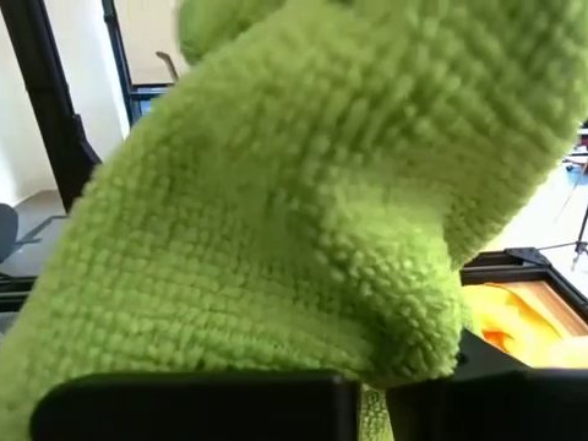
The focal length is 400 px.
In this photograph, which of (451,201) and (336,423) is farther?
(451,201)

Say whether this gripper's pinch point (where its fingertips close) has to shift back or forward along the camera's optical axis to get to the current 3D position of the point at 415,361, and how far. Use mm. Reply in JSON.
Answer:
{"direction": "back", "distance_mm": 45}

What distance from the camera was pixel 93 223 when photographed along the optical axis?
0.211 ft

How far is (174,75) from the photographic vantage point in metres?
2.972

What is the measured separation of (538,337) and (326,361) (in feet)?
1.757

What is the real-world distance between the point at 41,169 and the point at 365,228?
406.6cm

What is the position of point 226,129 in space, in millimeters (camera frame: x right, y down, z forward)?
(-10, -13, 59)

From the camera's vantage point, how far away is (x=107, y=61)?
9.768ft

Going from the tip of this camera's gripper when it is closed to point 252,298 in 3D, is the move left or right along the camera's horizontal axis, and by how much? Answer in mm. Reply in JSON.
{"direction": "left", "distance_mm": 28}

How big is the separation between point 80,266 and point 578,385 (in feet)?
0.217

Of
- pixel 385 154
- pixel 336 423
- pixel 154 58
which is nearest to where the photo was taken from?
pixel 336 423

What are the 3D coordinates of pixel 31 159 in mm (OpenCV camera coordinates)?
(-2093, -486, 3399)

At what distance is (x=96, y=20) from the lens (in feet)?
9.398

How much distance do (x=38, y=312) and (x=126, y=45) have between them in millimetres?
3248

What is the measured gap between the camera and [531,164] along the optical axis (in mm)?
59

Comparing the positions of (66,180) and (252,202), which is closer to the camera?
(252,202)

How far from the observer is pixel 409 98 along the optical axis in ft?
0.177

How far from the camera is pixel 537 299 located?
590mm

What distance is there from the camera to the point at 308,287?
0.063m

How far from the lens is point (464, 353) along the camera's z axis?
61mm

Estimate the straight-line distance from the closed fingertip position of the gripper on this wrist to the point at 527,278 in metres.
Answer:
0.653

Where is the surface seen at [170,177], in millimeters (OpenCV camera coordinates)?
(-19, -7, 63)

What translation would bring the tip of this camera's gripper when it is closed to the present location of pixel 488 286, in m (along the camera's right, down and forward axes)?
(0.287, 0.086, 0.495)

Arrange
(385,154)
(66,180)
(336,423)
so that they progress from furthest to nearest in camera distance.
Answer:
(66,180) → (385,154) → (336,423)

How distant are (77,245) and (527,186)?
2.86 inches

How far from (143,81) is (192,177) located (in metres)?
3.308

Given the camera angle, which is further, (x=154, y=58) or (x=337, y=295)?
(x=154, y=58)
